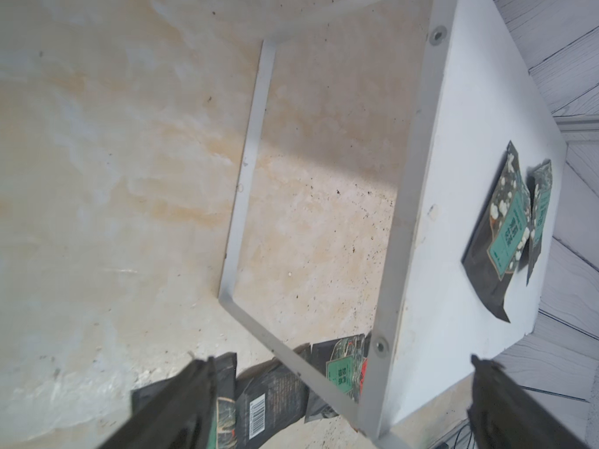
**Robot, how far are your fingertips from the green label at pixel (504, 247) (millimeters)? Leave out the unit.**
148

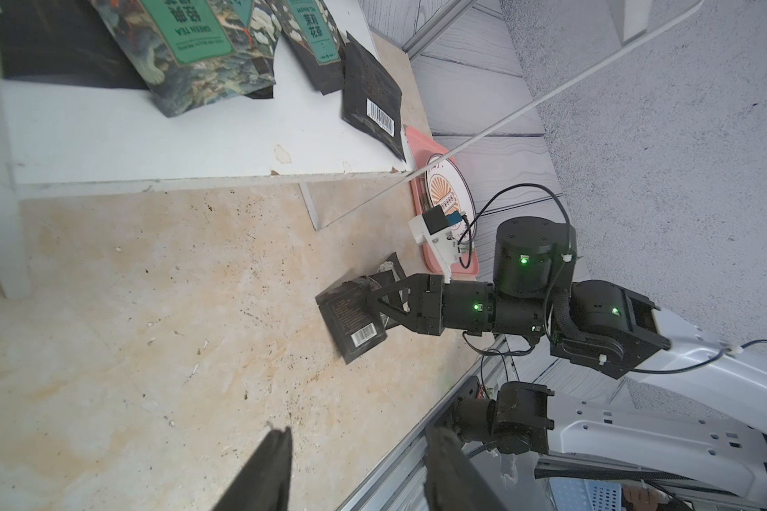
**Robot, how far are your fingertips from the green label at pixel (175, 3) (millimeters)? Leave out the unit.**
195

